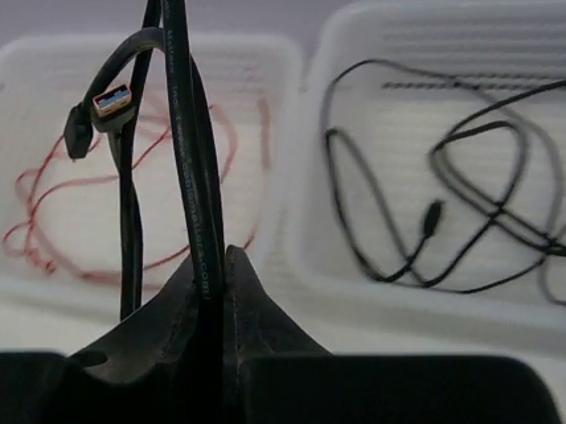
Query: Work out whether the spot at (381, 118) or the spot at (542, 274) is the more distant one.
1. the spot at (381, 118)
2. the spot at (542, 274)
Result: 1
Query: delta depth the spot at (407, 161) vs the spot at (206, 279)?
1. 391 millimetres
2. 238 millimetres
Result: 1
Query: Relative to the camera, is the spot at (496, 29) nearer than the spot at (444, 93)?
1. Yes
2. No
Result: 1
Query: Find the real distance, not the image one, between the spot at (512, 176) and the spot at (496, 29).
1. 128 millimetres
2. 261 millimetres
Result: 1
